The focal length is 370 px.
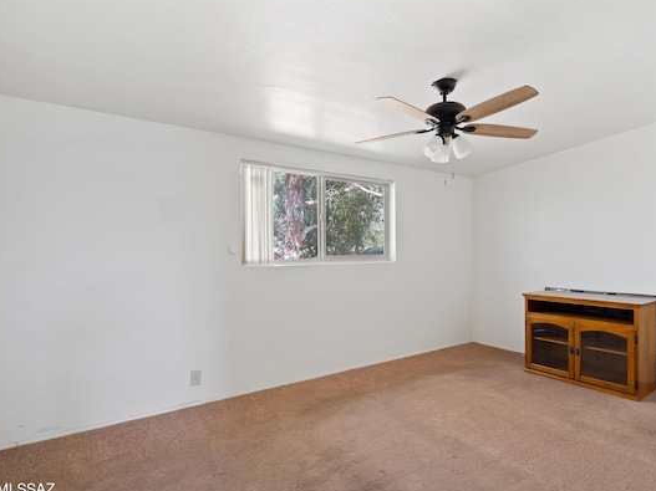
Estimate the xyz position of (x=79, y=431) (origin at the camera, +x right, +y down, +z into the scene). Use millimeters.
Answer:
(-1695, 1277, 2610)

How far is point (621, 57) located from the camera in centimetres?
207

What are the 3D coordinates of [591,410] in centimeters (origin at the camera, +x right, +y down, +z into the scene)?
(200, 125, 271)

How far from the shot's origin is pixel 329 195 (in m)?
3.90

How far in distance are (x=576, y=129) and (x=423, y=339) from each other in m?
2.73

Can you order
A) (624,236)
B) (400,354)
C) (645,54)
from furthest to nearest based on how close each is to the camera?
1. (400,354)
2. (624,236)
3. (645,54)

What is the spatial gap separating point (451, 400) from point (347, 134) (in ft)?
7.91

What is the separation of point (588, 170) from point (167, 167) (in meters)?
4.00

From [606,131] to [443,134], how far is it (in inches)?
87.7

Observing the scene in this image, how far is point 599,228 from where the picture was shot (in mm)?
3631

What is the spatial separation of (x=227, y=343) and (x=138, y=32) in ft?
7.56

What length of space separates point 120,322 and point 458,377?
9.78ft

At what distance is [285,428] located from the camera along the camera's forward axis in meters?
2.60

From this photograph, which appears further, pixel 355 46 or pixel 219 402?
pixel 219 402

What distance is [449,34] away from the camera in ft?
5.93

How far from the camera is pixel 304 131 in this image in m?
3.17

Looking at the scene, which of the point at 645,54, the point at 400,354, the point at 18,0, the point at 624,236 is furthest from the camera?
the point at 400,354

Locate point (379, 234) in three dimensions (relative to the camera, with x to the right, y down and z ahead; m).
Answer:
(0.60, -0.13, 4.27)

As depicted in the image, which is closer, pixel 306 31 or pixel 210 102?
pixel 306 31

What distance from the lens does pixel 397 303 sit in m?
4.24

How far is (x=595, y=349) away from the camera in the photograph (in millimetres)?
3145

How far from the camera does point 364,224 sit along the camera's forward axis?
4.15 m

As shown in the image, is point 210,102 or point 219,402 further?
point 219,402
